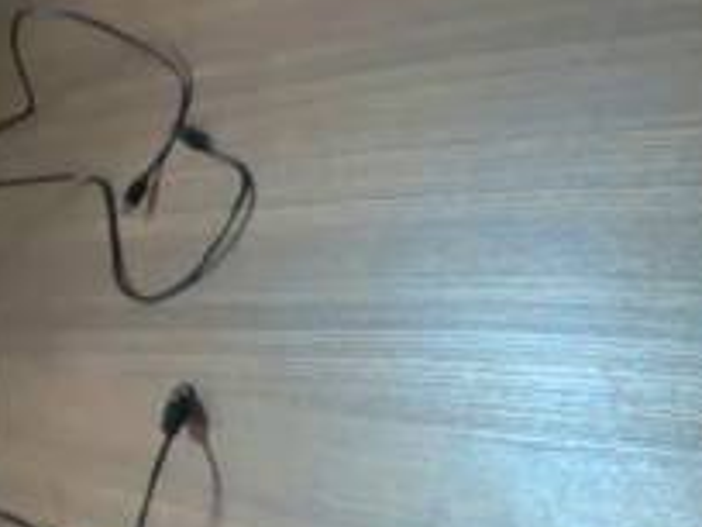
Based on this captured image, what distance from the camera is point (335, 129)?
1.962ft

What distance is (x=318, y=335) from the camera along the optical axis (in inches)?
21.94

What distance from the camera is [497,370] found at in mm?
478

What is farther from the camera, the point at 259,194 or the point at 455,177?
the point at 259,194

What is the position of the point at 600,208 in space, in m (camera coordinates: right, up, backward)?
(0.107, 0.023, -0.467)

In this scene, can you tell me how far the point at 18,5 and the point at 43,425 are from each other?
35.0 cm

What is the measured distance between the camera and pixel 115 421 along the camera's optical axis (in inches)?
25.41

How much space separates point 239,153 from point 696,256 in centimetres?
30.0

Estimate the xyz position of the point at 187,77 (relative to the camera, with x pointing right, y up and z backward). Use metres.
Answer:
(-0.095, 0.112, -0.704)

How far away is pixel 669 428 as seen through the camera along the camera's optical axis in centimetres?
41.3

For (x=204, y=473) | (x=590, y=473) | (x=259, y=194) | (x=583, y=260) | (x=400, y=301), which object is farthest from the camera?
(x=259, y=194)

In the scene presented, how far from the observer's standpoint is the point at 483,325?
1.607ft

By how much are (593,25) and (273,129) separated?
204mm

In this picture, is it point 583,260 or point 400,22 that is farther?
point 400,22

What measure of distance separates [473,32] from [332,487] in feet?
0.754

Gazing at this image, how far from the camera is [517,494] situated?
45.1cm

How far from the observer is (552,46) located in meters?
0.514

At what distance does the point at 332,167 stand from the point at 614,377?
0.214 metres

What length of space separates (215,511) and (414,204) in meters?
0.182

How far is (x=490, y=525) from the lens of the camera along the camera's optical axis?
1.490 ft

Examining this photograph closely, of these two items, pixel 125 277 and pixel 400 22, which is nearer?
pixel 400 22

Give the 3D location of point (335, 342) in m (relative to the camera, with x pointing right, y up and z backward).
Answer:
(-0.005, -0.039, -0.549)

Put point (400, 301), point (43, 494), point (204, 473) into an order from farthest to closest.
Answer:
1. point (43, 494)
2. point (204, 473)
3. point (400, 301)
